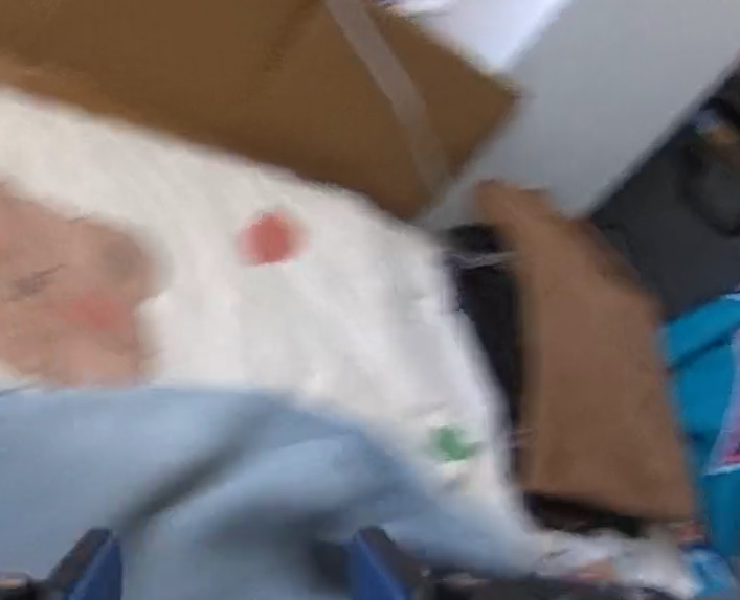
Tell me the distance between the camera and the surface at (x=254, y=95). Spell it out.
Seventy-four centimetres.
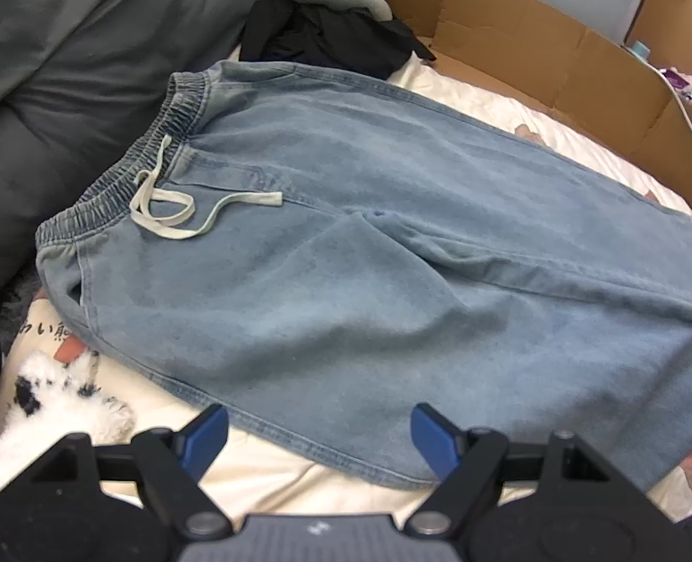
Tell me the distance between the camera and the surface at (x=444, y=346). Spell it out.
Thirty-four centimetres.
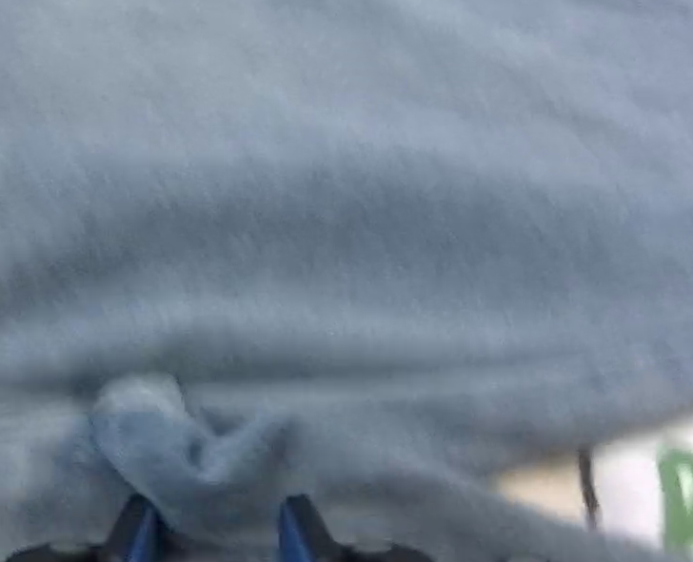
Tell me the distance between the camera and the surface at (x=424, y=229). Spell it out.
Twenty centimetres.
